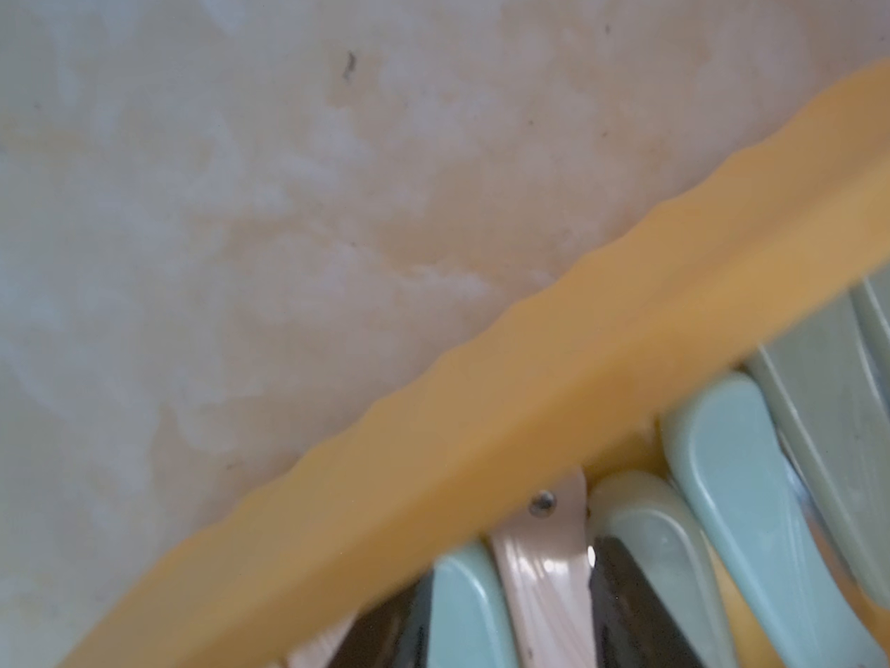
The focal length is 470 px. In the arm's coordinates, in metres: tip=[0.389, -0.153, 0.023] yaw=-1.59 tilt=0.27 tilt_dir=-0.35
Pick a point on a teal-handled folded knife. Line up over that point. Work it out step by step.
Teal-handled folded knife: pixel (464, 611)
Spot straight below the gripper: (492, 541)
Error right in the picture ≈ -0.006 m
Error up in the picture ≈ -0.013 m
Picture right, in the arm's axes = (cos(yaw), sin(yaw)) = (cos(-1.59), sin(-1.59)) = (-0.019, -1.000)
Picture up, in the arm's axes = (-sin(yaw), cos(yaw)) = (1.000, -0.019)
Move = error right × picture right + error up × picture up = -0.006 × (-0.019, -1.000) + (-0.013) × (1.000, -0.019) = (-0.013, 0.006) m
Goal = tip + move = (0.389, -0.153) + (-0.013, 0.006) = (0.376, -0.147) m
Distance to move = √((-0.013)² + 0.006²) = 0.014 m
Lined up to begin with (within 0.02 m)? 0.014 < 0.02, so yes
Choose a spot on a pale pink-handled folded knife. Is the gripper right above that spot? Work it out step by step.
Pale pink-handled folded knife: pixel (543, 556)
Spot straight below the gripper: (492, 541)
Error right in the picture ≈ 0.010 m
Error up in the picture ≈ -0.003 m
Picture right, in the arm's axes = (cos(yaw), sin(yaw)) = (cos(-1.59), sin(-1.59)) = (-0.019, -1.000)
Picture up, in the arm's axes = (-sin(yaw), cos(yaw)) = (1.000, -0.019)
Move = error right × picture right + error up × picture up = 0.010 × (-0.019, -1.000) + (-0.003) × (1.000, -0.019) = (-0.003, -0.010) m
Goal = tip + move = (0.389, -0.153) + (-0.003, -0.010) = (0.386, -0.163) m
Distance to move = √((-0.003)² + (-0.010)²) = 0.010 m
Lined up (within 0.02 m)? 0.010 < 0.02, so yes
